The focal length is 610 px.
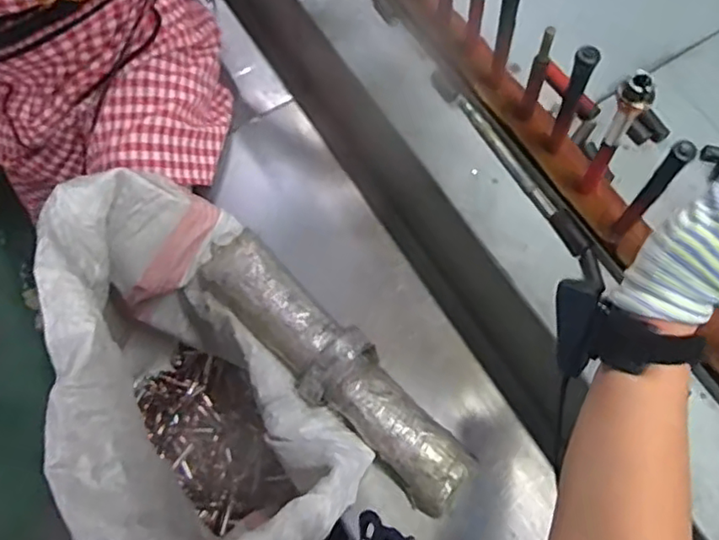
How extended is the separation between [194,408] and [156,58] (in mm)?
687

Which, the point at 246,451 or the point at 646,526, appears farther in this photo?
the point at 246,451

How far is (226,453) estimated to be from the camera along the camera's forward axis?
1.18 meters

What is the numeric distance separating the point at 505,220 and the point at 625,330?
25.7 cm

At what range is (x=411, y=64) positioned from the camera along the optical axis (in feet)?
2.43

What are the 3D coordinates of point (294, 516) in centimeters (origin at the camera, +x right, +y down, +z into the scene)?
(-6.3, 23.9, 59.5)

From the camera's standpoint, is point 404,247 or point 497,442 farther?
point 404,247

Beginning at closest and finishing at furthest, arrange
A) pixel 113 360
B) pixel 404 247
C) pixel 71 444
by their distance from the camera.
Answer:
1. pixel 71 444
2. pixel 113 360
3. pixel 404 247

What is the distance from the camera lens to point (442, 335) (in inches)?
32.02

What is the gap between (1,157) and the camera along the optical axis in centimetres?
92.1

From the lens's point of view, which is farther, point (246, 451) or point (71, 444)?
point (246, 451)

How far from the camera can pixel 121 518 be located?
548mm

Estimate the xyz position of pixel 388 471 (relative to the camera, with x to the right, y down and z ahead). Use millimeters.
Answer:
(34, 239, 729)

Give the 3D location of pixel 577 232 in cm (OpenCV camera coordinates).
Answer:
(22.9, -3.9, 64.4)

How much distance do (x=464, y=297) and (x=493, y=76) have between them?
11.23 inches

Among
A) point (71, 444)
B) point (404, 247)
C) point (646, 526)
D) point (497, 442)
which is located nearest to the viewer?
point (646, 526)

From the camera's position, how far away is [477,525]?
74.6 cm

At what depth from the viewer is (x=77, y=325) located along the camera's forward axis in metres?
0.61

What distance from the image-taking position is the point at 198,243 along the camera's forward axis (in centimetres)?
82.6

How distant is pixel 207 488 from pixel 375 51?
2.683 feet

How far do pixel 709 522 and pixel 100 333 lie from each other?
597 millimetres

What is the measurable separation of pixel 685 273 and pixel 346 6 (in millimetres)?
572

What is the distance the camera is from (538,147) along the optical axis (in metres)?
0.67
